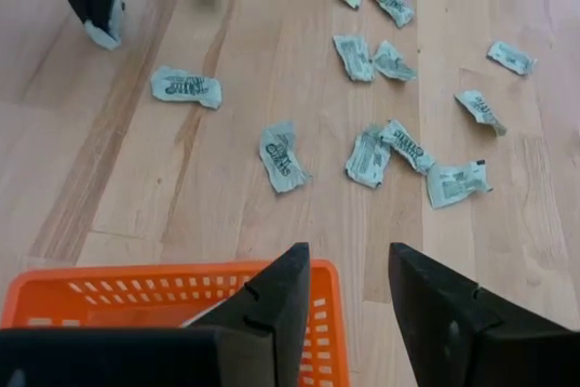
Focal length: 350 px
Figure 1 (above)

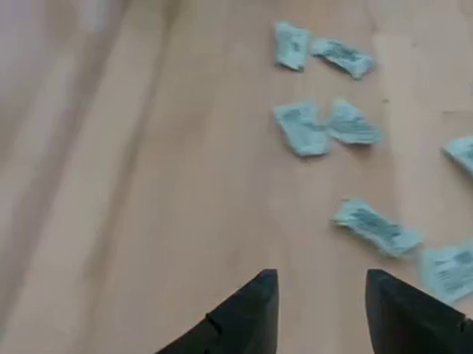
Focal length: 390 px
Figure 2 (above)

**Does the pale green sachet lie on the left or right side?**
Right

